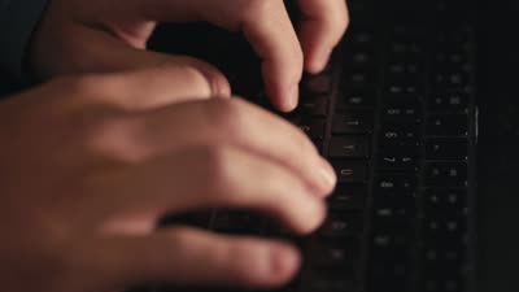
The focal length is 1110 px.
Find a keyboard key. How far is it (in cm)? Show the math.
Location: (236, 222)
Endpoints: (213, 221), (261, 225)
Span in the image = sqrt((261 - 213)^2 + (225 - 221)^2) = 48 px
True span ≈ 1.6 cm
Distance from the camera = focal length * true span / span in the image = 1110 * 1.6 / 48 = 37.0 cm
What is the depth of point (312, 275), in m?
0.350
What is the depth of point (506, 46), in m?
0.471
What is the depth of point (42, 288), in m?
0.329
